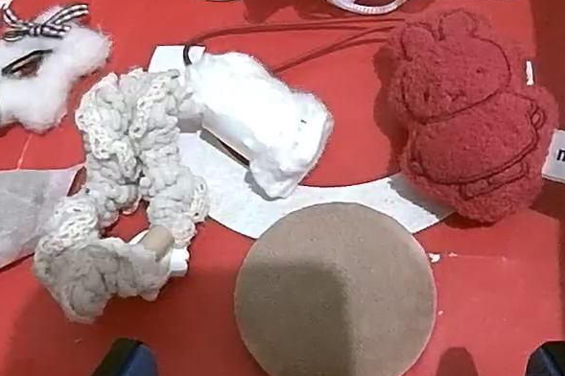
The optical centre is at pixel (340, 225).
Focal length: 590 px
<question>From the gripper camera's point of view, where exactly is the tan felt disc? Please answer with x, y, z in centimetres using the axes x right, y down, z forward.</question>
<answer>(-0.1, 2.5, 15.6)</answer>
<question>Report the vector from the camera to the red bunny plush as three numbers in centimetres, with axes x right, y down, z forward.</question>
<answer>(3.7, -1.7, 15.3)</answer>
